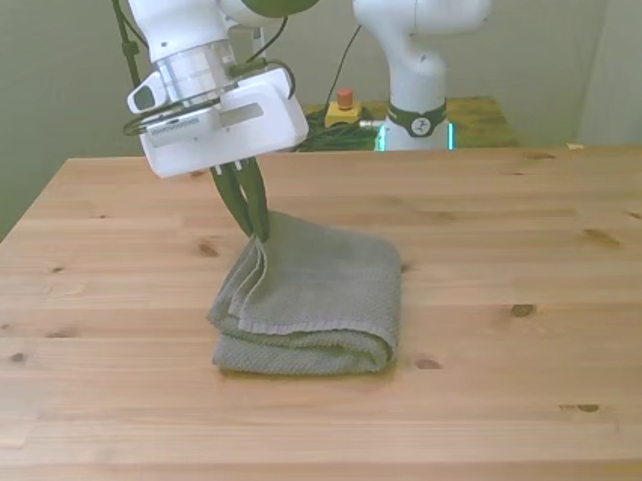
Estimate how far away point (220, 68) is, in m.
0.62
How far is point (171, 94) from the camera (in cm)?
62.4
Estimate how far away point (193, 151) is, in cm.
66.9
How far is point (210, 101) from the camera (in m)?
0.63
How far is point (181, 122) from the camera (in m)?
0.67
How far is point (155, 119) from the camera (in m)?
0.66
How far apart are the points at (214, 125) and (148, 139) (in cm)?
9.2
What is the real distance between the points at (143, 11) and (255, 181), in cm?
21.4
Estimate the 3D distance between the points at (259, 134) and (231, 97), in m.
0.05
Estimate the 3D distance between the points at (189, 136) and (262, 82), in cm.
11.7
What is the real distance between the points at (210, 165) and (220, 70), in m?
0.11
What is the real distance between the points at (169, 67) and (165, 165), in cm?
12.9
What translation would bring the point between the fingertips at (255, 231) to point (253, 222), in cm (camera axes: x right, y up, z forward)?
0.1, 1.1, -1.8
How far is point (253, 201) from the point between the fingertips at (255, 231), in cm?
4.2
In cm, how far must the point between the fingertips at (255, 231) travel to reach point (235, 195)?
5.1
